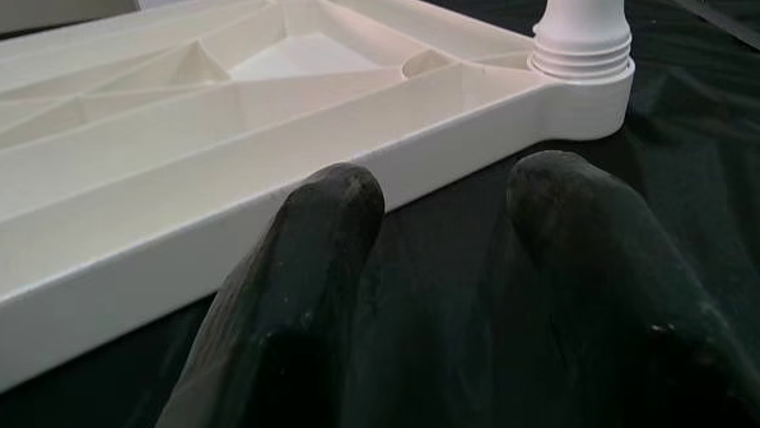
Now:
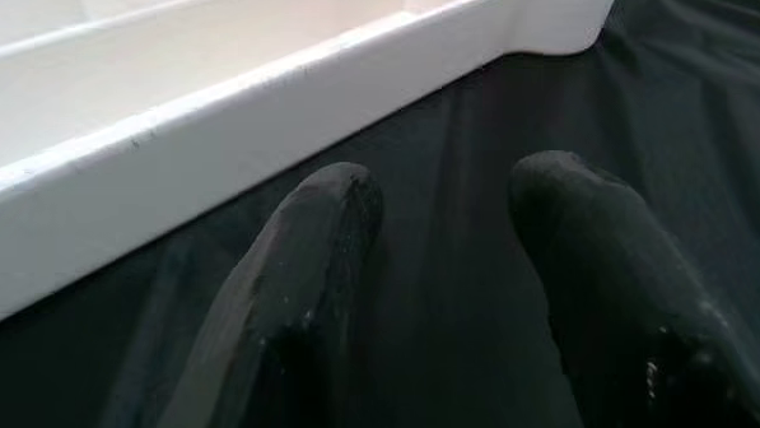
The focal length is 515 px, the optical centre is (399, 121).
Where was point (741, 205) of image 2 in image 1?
[732, 246]
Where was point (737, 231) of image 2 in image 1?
[723, 264]
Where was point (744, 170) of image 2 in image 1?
[742, 220]
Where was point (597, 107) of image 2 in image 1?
[619, 176]
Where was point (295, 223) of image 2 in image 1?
on the gripper
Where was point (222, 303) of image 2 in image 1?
on the gripper
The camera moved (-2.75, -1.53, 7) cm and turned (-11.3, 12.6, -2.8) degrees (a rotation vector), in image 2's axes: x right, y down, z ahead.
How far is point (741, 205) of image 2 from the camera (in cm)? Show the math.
In image 1: (732, 246)
Lens distortion: small
Corrected for the turn = (732, 246) rotated by (11.3, -12.6, 2.8) degrees = (579, 146)
Shift in x = 579 − 741 = -162 px
Pixels from centre = 579 − 399 = 180 px
Depth = (focal length × move right − pixels from centre × move ahead) ÷ shift = (515 × (-2.75) − 180 × 7) ÷ (-162) = (-1416.25 − 1260) ÷ (-162) = -2676.25 ÷ (-162) = 16.5 cm
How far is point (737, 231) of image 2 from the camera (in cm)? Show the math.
In image 1: (723, 264)
Lens distortion: small
Corrected for the turn = (723, 264) rotated by (11.3, -12.6, 2.8) degrees = (570, 161)
Shift in x = 570 − 737 = -167 px
Pixels from centre = 570 − 399 = 171 px
Depth = (focal length × move right − pixels from centre × move ahead) ÷ shift = (515 × (-2.75) − 171 × 7) ÷ (-167) = (-1416.25 − 1197) ÷ (-167) = -2613.25 ÷ (-167) = 15.6 cm
